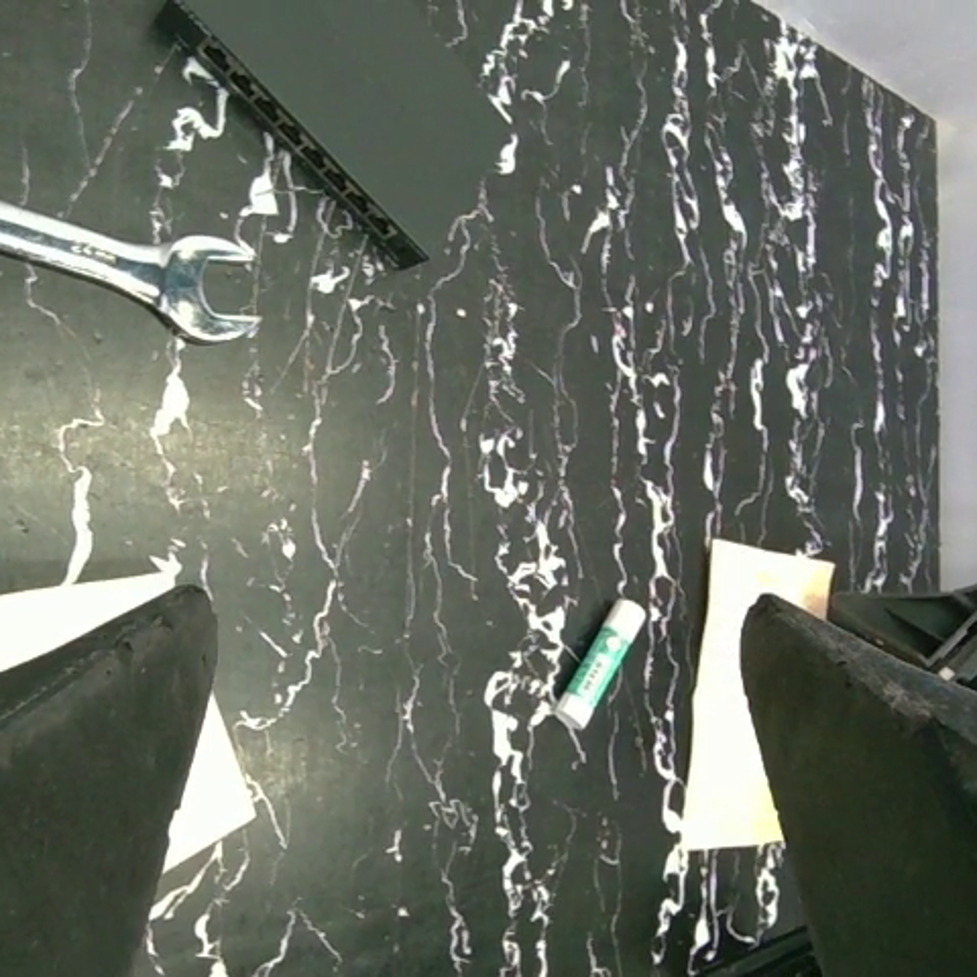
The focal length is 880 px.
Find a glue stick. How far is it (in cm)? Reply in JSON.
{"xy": [627, 615], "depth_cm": 53.3}
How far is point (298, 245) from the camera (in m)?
0.422
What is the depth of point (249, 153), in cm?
40.9
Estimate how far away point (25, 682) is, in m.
0.098
